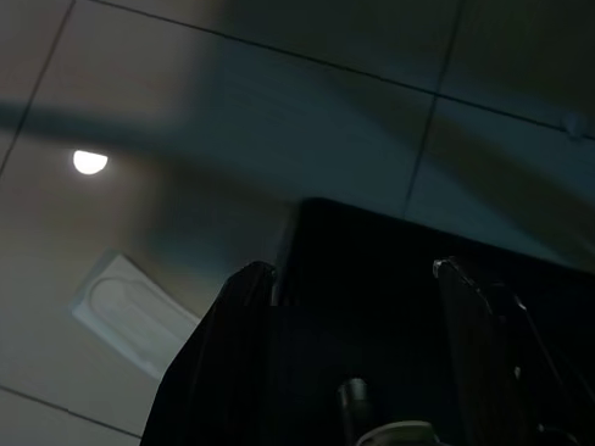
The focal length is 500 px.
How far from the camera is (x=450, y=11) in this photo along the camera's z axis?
0.692m

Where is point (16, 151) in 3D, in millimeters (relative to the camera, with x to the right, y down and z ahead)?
(-371, -95, 657)

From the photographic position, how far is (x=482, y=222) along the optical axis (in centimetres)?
63.1

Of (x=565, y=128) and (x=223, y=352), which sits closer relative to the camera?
(x=223, y=352)

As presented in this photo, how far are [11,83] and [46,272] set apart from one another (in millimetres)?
274

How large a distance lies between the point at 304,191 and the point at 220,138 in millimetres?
131

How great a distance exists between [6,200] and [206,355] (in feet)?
2.206

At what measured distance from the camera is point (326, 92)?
65.9cm

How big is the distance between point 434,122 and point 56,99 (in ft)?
1.674

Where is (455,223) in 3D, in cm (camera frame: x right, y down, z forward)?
(20.2, 0.0, 63.1)

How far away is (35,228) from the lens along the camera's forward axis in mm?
632

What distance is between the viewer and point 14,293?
617 mm

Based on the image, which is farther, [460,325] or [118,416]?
[118,416]

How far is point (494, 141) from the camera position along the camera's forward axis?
2.135 feet

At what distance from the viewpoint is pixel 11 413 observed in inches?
23.35

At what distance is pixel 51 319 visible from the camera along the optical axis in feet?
1.993

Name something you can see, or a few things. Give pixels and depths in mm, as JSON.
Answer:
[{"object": "tiled floor", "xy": [57, 51], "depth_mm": 688}]
